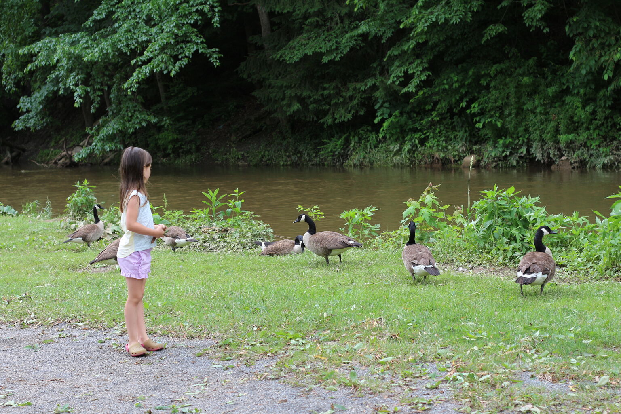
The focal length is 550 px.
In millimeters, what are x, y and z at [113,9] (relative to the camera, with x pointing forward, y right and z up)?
(28500, -10244, 10265)

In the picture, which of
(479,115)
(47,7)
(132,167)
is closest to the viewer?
(132,167)

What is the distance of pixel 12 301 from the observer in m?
7.12

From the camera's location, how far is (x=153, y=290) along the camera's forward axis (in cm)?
749

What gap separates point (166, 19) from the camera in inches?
1085

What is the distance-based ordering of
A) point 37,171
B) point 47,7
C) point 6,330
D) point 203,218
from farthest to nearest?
point 47,7, point 37,171, point 203,218, point 6,330

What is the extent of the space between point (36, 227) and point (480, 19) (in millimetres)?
21511

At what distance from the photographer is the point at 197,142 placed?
37625 mm

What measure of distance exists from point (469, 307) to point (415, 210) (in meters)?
5.05

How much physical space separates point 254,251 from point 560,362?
7226 millimetres

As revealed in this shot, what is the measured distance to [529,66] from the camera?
25609 millimetres

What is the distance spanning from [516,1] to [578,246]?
17754mm

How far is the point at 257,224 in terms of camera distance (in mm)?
12641

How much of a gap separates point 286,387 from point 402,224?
877 centimetres

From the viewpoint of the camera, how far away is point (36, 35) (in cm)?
3609

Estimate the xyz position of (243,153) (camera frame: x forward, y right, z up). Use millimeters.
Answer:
(35500, -4306, 3442)

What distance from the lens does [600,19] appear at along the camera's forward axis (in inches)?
840

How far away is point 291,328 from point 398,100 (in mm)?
25133

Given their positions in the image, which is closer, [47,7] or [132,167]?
[132,167]

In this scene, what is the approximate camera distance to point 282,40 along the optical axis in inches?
1248

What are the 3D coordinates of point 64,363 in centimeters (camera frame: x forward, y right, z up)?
(509, -228, -145)

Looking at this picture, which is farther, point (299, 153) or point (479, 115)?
point (299, 153)

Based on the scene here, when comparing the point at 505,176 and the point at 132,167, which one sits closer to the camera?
the point at 132,167
